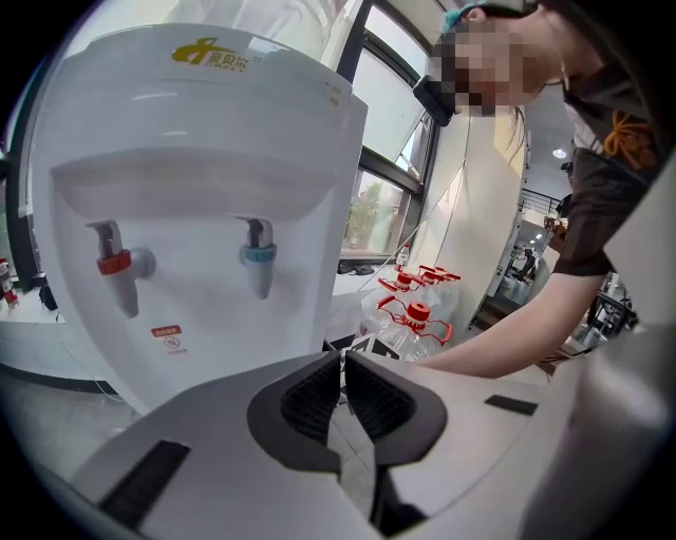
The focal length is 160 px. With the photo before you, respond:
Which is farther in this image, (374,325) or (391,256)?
(391,256)

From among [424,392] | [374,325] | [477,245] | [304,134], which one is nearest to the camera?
[424,392]

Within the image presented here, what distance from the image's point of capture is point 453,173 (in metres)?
0.941

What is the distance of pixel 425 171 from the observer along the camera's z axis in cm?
108.4

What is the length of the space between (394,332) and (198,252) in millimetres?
473

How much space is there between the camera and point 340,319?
2.473 feet

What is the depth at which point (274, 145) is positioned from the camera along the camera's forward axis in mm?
95

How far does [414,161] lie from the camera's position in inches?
43.25

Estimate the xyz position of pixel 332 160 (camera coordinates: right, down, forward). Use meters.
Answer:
(-0.008, -0.103, 0.130)

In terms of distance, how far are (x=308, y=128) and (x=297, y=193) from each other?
0.185 ft

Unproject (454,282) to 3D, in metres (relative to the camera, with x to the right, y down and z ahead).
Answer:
(0.801, 0.068, 0.985)

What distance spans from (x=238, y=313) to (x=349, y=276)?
76.3 centimetres

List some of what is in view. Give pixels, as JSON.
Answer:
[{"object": "dispenser", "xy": [191, 212]}]

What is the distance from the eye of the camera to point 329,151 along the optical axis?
0.405 feet

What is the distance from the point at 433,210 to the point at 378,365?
1379 mm

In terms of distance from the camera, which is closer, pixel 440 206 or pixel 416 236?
pixel 440 206

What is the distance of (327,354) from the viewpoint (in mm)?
99

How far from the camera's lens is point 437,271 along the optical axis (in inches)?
39.68
